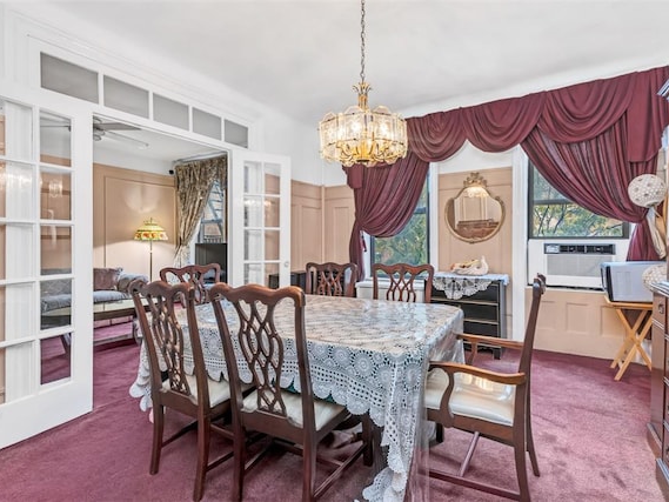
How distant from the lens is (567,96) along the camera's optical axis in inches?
132

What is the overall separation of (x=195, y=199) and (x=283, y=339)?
18.1 feet

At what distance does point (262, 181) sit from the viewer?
402 centimetres

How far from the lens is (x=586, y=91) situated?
3.27 meters

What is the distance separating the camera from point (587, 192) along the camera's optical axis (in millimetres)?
3296

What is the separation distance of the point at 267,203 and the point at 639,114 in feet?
11.9

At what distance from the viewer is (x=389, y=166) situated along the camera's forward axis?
14.3 ft

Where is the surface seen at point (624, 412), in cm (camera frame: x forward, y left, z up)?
(242, -204, -113)

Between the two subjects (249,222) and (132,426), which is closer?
(132,426)

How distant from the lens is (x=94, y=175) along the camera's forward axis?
5.66m

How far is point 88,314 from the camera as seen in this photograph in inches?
103

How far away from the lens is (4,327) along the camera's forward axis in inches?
89.6

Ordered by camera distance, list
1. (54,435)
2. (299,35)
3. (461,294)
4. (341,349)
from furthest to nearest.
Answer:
(461,294) → (299,35) → (54,435) → (341,349)

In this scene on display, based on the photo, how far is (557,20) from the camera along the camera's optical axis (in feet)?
8.50

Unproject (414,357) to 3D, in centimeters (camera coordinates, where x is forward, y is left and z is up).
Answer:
(149, -34, -45)

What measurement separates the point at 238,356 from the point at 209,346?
7.2 inches

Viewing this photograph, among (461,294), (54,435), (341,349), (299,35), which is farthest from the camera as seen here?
(461,294)

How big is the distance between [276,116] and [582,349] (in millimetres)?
4284

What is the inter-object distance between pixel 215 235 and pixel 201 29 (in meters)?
4.28

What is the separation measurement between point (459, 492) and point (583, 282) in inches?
109

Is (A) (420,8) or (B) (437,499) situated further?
(A) (420,8)

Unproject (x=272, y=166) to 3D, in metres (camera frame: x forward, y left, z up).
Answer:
(4.10, 0.70, 0.96)

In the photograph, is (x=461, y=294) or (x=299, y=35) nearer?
(x=299, y=35)
